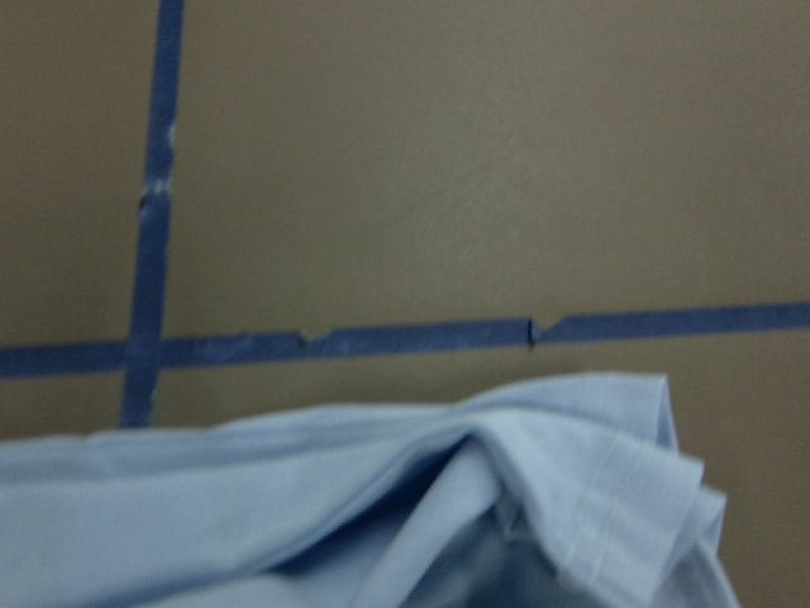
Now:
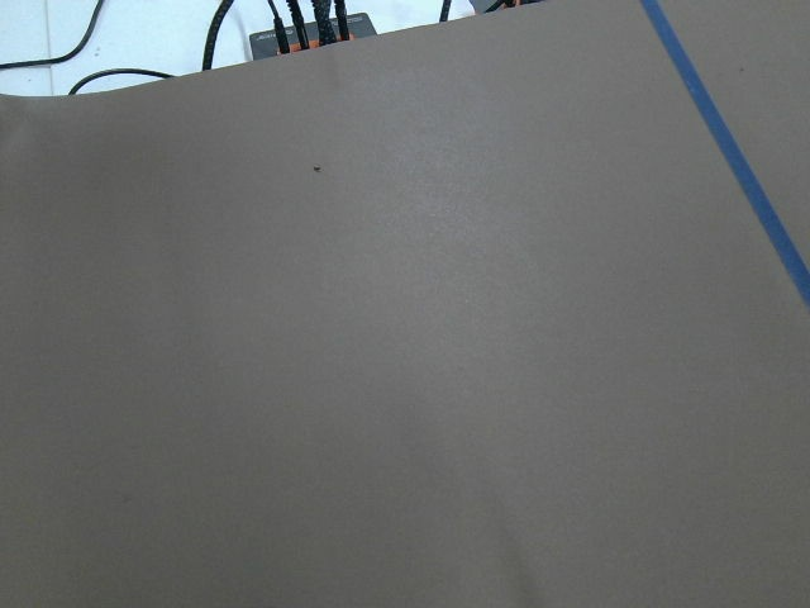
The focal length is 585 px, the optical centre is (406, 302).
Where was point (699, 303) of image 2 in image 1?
out of view
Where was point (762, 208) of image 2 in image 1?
out of view
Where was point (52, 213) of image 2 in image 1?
out of view
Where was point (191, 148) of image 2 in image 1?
out of view
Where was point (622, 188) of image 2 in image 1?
out of view
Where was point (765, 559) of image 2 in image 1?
out of view
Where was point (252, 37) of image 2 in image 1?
out of view
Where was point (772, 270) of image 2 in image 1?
out of view
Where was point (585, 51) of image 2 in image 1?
out of view
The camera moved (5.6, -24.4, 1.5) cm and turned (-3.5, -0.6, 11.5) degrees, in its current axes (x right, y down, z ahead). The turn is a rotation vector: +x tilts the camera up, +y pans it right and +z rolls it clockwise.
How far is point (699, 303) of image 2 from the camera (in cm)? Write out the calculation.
Match in image 1: out of view, so can't triangulate
Estimated depth ≈ 28.0 cm
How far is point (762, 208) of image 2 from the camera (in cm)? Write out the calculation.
Match in image 1: out of view, so can't triangulate
Estimated depth ≈ 30.0 cm
